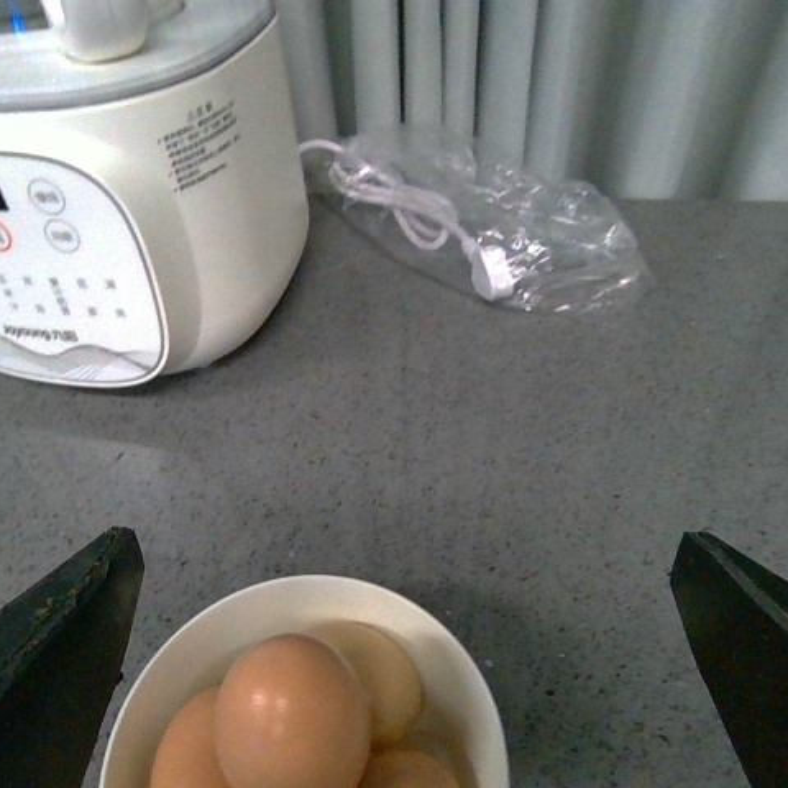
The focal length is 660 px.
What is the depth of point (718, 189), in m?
0.518
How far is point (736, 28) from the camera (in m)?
0.435
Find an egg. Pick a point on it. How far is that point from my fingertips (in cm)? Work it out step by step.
Where the fingertips would meet: at (394, 548), depth ≈ 10.0 cm
Egg: at (293, 718), depth ≈ 16.5 cm
Forward = object depth - fingertip depth = 16.5 - 10.0 = 6.5 cm
Right of the fingertips ≈ -2.0 cm
Down from the fingertips ≈ 5.8 cm
Total distance = sqrt(forward^2 + right^2 + down^2) = sqrt(6.5^2 + (-2.0)^2 + 5.8^2) = 8.9 cm
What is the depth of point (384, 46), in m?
0.466
